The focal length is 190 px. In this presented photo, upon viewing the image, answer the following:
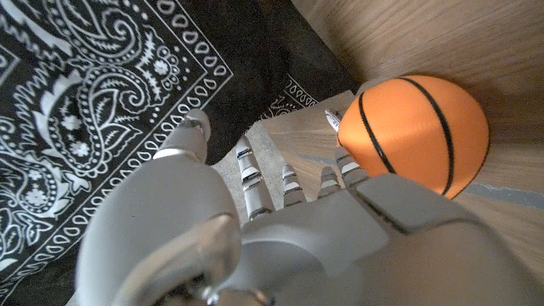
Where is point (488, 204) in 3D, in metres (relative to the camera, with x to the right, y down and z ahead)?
(0.236, 0.046, 0.203)

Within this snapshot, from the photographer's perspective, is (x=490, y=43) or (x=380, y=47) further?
(x=380, y=47)

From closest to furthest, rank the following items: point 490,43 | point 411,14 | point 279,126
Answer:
point 490,43
point 411,14
point 279,126

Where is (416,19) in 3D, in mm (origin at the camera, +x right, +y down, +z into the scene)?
(126, -109, 161)

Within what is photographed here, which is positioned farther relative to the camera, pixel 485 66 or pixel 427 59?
pixel 427 59

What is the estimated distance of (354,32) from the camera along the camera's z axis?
0.21 meters

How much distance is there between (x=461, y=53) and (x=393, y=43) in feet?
0.18

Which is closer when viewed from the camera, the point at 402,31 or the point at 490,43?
the point at 490,43

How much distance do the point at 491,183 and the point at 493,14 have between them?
0.15 m

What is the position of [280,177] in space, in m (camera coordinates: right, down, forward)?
(0.063, 0.085, 0.919)

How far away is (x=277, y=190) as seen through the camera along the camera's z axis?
92.1cm

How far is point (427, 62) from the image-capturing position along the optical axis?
0.569ft

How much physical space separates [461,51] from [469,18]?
0.073ft

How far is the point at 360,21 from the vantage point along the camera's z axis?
0.20m

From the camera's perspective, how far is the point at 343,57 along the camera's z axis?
0.809 ft

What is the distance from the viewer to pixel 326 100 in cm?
33.1

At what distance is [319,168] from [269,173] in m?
0.38

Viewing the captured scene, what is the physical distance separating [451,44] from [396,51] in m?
0.04

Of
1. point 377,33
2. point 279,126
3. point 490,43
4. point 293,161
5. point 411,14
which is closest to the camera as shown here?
point 490,43

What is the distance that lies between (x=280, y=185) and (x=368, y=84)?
716mm

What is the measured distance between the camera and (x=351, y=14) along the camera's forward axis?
0.20 m

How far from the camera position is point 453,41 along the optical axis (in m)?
0.15

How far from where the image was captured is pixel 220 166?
0.85m
